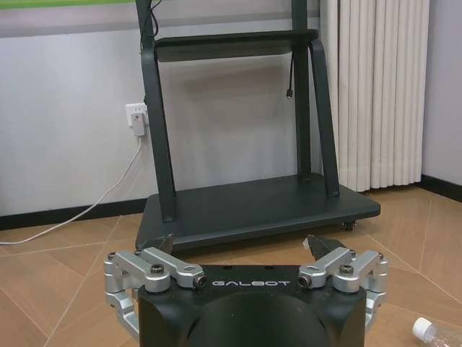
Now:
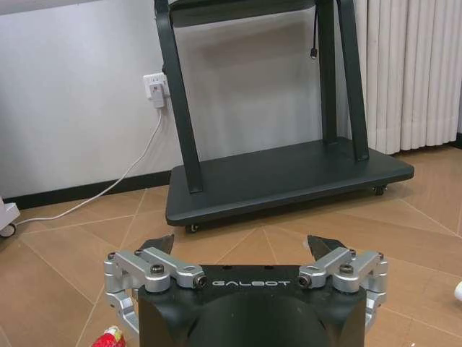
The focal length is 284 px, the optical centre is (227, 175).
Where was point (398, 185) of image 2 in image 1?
[366, 222]
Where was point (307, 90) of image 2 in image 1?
[283, 127]
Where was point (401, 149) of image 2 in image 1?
[371, 187]
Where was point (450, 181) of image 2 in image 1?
[414, 219]
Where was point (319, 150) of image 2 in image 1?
[293, 184]
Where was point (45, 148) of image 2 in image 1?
[18, 170]
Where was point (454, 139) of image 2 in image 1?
[419, 179]
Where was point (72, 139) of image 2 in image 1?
[47, 162]
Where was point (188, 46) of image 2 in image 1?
[172, 80]
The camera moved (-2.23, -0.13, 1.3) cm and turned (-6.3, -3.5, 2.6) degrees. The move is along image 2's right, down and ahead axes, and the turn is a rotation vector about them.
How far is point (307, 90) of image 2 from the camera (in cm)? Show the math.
In image 1: (283, 127)
Lens distortion: small
With the camera's turn undone = (283, 127) rotated by (6.3, 3.5, -2.6) degrees = (300, 90)
Parallax in x = 300 - 307 = -7 px, too small to triangulate
Estimated depth ≈ 110.7 cm
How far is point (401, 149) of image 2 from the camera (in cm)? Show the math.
In image 1: (371, 187)
Lens distortion: small
With the camera's turn undone = (371, 187) rotated by (6.3, 3.5, -2.6) degrees = (394, 148)
Parallax in x = 394 - 401 = -7 px, too small to triangulate
Estimated depth ≈ 106.1 cm
